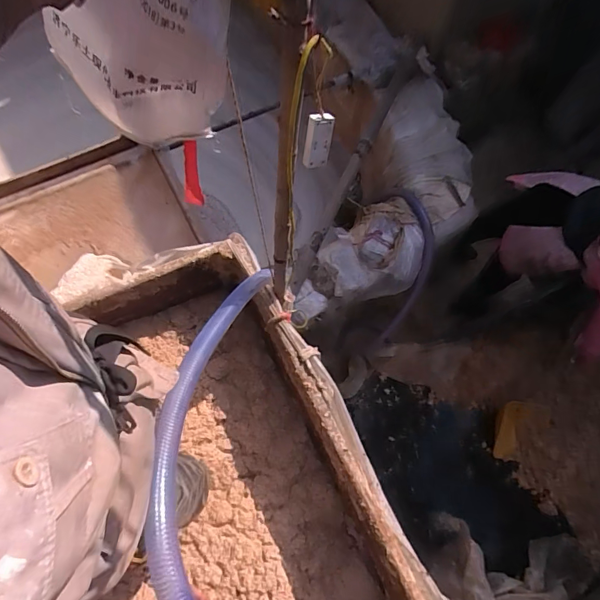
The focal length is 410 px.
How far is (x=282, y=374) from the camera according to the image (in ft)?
4.307

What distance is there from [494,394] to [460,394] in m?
0.200

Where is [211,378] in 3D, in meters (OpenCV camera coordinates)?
(-0.291, 0.258, 1.300)

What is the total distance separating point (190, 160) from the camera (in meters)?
0.758

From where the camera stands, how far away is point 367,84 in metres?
2.225

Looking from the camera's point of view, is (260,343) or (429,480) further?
(429,480)

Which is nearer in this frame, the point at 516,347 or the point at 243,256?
the point at 243,256

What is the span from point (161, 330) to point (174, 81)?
93.6 cm

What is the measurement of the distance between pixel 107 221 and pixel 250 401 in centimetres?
118.7

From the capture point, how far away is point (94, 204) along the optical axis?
6.129 ft

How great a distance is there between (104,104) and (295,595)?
124.7 cm

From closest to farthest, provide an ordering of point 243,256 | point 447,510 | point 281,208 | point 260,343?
point 281,208 < point 243,256 < point 260,343 < point 447,510

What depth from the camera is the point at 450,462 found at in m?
2.222

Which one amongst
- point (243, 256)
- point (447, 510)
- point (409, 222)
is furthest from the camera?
point (447, 510)

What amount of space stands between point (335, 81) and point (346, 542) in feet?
6.943

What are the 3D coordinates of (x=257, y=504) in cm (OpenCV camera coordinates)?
(-13.0, 60.2, 116.9)

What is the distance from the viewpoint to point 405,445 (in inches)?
88.65

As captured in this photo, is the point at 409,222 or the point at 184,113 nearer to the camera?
the point at 184,113

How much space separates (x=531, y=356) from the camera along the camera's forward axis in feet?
7.499

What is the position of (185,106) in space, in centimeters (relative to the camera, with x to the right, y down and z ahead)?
(-15.9, -26.4, 56.2)

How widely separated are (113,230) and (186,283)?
86.9cm

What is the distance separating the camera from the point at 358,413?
2237 millimetres

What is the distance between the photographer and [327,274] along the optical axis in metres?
1.816
